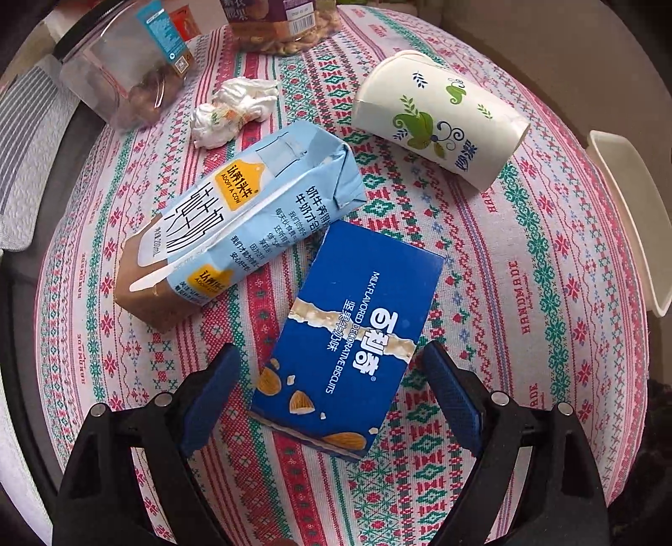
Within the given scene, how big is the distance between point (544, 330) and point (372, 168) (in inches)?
5.52

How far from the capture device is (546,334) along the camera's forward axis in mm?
108

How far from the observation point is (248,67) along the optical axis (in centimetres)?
18.2

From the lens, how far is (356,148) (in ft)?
0.478

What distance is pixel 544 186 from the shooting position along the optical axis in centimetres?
12.7

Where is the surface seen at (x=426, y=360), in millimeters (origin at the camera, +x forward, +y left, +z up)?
(107, -43, -37)

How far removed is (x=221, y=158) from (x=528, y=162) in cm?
21.9

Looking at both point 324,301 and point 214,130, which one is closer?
point 324,301

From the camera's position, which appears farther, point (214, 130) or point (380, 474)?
point (214, 130)

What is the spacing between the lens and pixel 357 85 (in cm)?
16.1

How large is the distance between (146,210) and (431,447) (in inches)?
9.20

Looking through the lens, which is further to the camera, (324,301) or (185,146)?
(185,146)

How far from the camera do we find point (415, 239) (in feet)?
0.420

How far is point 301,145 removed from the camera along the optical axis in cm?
10.2

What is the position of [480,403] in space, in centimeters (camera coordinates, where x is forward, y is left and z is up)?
(6.6, -4.8, -4.1)

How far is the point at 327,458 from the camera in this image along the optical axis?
10.7 cm

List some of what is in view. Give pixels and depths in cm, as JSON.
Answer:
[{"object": "light blue milk carton", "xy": [239, 219], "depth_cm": 9.0}, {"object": "tipped paper cup", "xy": [437, 117], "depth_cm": 9.7}, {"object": "blue biscuit box", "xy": [353, 331], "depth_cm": 10.3}, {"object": "patterned tablecloth", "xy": [524, 261], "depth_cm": 11.8}, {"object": "crumpled white tissue", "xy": [231, 111], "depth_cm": 13.0}]

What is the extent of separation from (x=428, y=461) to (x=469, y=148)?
0.510 ft
